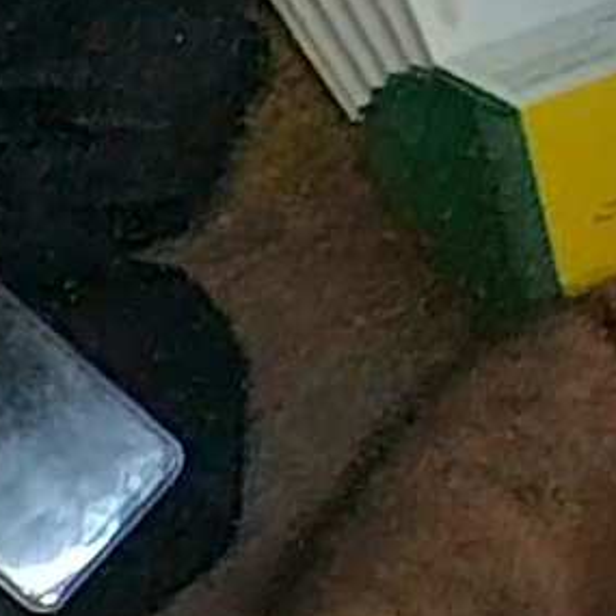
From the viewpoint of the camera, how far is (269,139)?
624 mm

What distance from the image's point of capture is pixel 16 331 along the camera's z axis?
53.7cm

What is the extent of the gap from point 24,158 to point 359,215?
0.433 feet

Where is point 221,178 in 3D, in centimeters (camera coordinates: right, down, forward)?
(-3.5, -5.2, 62.2)

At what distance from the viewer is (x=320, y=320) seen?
0.60 meters

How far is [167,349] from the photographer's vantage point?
23.09 inches

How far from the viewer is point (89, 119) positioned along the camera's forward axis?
603mm

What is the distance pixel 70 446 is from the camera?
1.742ft

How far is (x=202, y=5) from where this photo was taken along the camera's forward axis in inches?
24.21

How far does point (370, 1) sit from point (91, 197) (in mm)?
134

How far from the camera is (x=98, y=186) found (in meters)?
0.61

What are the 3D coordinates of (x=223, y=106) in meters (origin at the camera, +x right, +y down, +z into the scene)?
(-0.034, -0.081, 0.624)

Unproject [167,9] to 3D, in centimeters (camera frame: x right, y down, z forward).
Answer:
(-5.6, -11.8, 61.0)

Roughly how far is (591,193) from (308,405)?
13.6 centimetres

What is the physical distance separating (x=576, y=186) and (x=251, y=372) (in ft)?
0.48

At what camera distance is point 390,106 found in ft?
1.87
